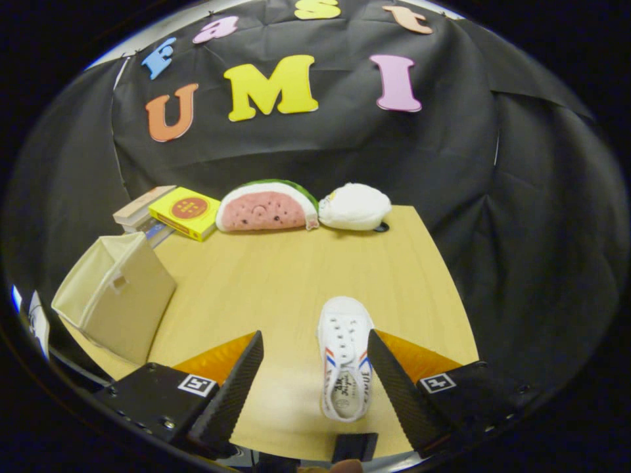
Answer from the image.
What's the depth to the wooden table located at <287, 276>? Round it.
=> 44 cm
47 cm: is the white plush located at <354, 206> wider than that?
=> no
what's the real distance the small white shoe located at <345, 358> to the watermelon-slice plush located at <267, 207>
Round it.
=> 45 cm
